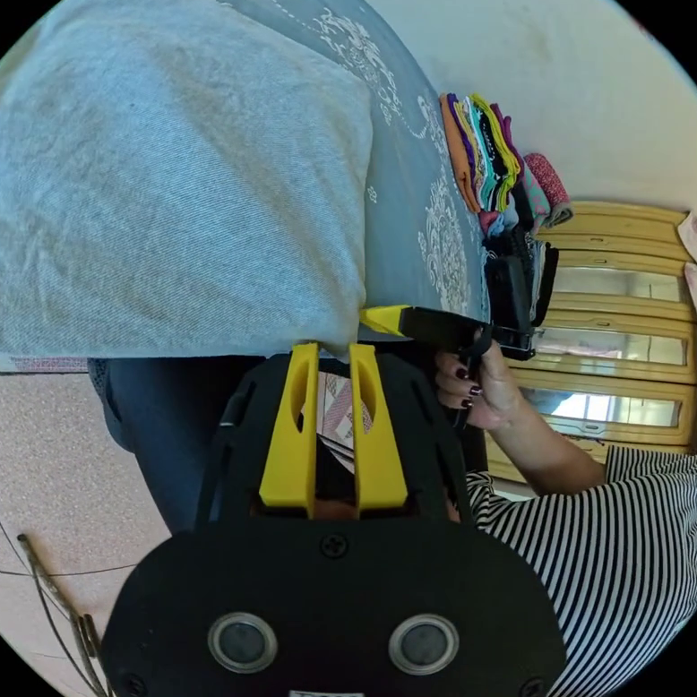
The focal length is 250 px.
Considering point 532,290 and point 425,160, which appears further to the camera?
point 532,290

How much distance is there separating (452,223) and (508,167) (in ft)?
1.461

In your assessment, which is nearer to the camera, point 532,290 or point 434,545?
point 434,545

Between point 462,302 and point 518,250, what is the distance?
2.279ft

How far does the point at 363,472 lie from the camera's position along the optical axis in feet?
0.223

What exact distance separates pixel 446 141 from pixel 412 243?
871mm

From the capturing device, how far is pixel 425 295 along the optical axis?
567 mm

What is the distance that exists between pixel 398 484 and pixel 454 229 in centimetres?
99.8

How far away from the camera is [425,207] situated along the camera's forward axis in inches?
24.28

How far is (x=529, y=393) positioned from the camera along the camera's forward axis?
175.4cm

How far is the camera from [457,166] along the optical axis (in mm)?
859

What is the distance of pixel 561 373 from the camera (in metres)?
1.590

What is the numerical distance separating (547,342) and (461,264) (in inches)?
54.61

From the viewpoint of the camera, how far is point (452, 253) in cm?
81.3

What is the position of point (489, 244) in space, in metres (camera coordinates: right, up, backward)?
(0.854, 0.629, -1.315)

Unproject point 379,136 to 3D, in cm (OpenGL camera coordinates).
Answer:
(7.3, 45.9, -43.2)

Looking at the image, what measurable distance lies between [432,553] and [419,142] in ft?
2.998

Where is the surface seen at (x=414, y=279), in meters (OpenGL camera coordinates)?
(0.141, 0.147, -0.515)

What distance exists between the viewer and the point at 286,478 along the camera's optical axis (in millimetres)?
65

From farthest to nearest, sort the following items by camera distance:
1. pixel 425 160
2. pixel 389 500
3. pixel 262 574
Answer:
1. pixel 425 160
2. pixel 389 500
3. pixel 262 574

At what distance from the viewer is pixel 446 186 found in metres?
0.794

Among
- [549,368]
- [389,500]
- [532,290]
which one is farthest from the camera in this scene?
[549,368]

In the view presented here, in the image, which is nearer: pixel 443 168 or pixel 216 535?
pixel 216 535
